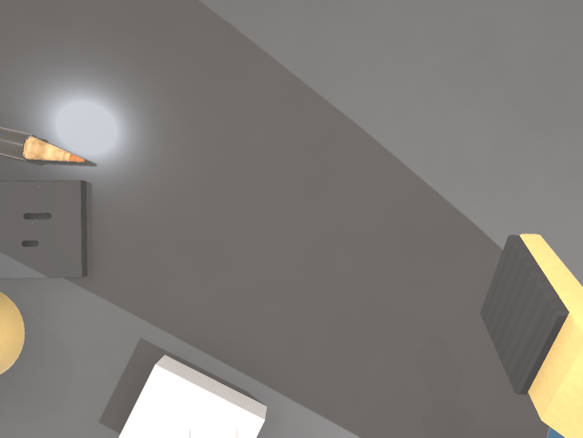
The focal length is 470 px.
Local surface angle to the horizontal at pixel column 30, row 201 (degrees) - 0 deg
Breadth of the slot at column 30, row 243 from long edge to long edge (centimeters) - 0.5 centimeters
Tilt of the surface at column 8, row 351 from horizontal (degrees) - 90 deg
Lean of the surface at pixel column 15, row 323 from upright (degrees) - 0 deg
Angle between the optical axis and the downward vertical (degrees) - 1 deg
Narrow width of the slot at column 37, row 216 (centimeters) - 0.5 centimeters
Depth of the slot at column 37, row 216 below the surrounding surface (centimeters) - 0.7 centimeters
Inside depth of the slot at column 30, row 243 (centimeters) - 0.7 centimeters
